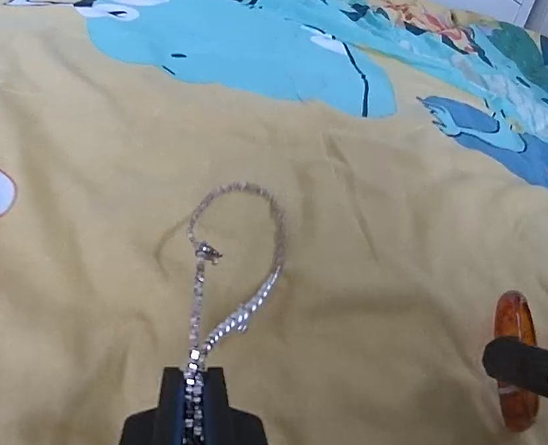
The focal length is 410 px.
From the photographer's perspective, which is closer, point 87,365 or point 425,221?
point 87,365

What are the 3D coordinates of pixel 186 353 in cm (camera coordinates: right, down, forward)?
(-3.4, 5.2, 15.3)

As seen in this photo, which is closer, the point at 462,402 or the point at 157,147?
the point at 462,402

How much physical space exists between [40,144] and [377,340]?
0.214 meters

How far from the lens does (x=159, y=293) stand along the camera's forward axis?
0.549 feet

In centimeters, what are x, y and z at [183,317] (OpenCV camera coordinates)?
(-3.7, 4.0, 16.3)

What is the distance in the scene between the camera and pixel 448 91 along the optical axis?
0.469m

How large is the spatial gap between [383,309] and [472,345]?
0.206 feet

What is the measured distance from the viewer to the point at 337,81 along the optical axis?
376mm

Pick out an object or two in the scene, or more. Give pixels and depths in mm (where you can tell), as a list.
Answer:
- bangle (515, 324)
- yellow bedspread (67, 105): 240 mm
- silver rhinestone necklace (244, 251)

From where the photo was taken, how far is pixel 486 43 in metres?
0.853

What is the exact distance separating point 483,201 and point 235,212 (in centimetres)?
21.6

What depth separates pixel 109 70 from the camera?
285 millimetres

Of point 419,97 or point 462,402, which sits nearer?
point 462,402

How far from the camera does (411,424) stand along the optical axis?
161mm

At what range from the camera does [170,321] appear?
16.0 cm

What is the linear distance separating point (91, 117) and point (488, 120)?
44.2 cm

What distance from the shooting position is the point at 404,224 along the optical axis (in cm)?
25.0
